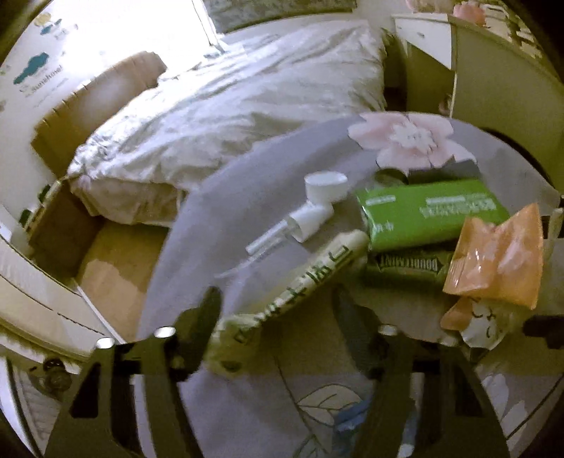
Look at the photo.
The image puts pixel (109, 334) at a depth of 71.8 cm.
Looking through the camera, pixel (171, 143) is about 49.0 cm away.
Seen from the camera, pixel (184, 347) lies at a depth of 6.7 cm.
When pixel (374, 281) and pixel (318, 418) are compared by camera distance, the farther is pixel (374, 281).
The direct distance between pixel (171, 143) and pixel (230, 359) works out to 55.6 cm.
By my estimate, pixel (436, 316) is 11.2 cm from the camera.
